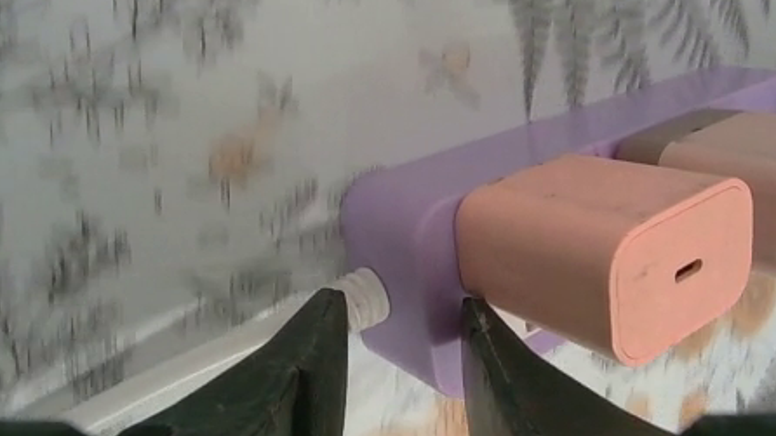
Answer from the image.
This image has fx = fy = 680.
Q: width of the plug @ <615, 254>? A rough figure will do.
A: about 6 centimetres
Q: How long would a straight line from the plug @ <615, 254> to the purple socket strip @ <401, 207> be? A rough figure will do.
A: about 5 centimetres
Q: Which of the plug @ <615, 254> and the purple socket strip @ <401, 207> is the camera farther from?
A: the purple socket strip
